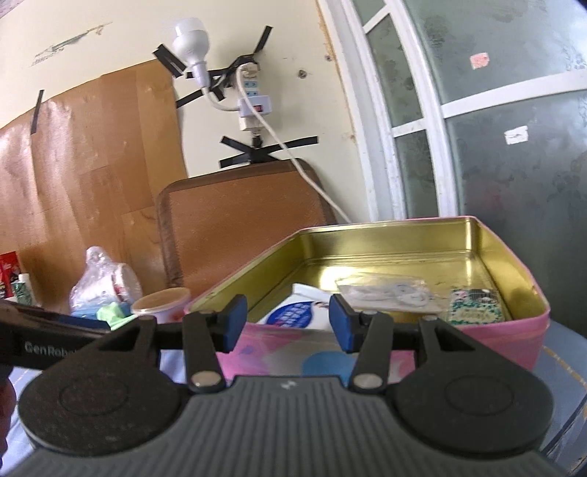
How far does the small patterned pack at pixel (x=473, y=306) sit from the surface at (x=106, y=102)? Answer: About 742mm.
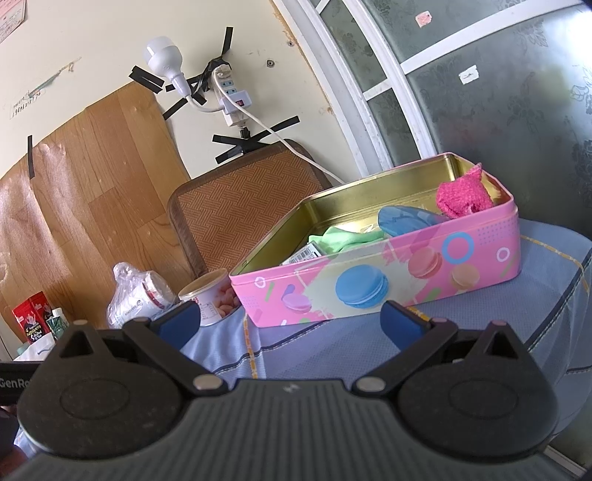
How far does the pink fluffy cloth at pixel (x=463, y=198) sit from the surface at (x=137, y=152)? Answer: About 639mm.
